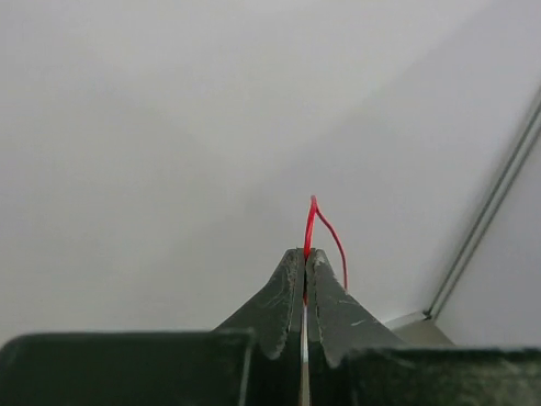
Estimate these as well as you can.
Of pixel <351, 279> and pixel <481, 70>, which is a longer way from the camera?
Pixel <351, 279>
Of pixel <1, 184> and pixel <229, 274>, which is a longer way from the camera?
Pixel <229, 274>
Of pixel <481, 26> and pixel <289, 42>, which is a longer way from the camera?
Pixel <481, 26>
Estimate depth: pixel <359, 42>.
0.539 m
